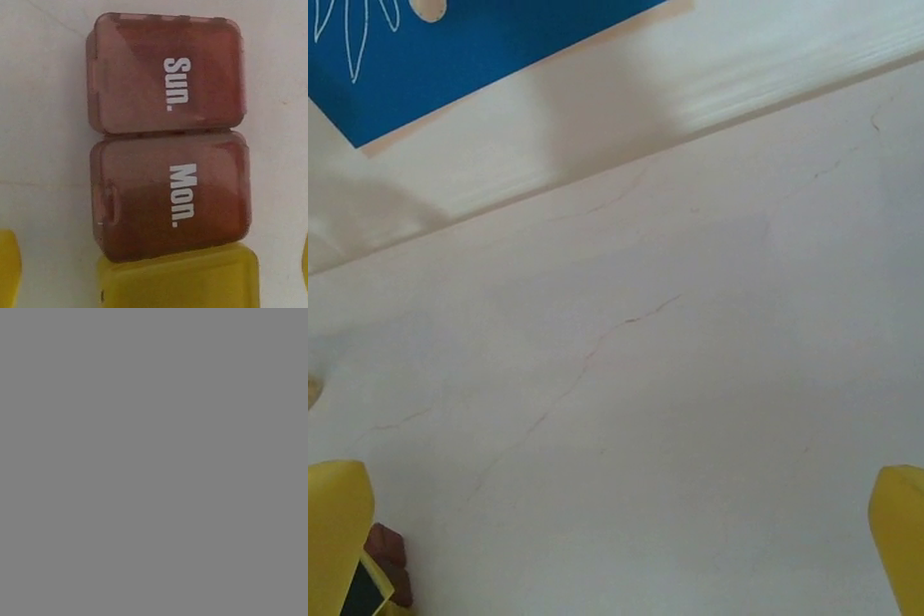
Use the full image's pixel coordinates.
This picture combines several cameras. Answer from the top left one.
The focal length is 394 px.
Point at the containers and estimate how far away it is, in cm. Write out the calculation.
Position in the image: (168, 164)
Endpoints: (92, 202), (249, 191)
Size in the image = sqrt((249 - 92)^2 + (202 - 191)^2) = 157 px
Actual size: about 4.0 cm
Depth = focal length * actual size / size in the image = 394 * 4.0 / 157 = 10.0 cm
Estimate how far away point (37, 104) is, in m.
0.104
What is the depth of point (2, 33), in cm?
10.2
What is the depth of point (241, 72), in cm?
10.2
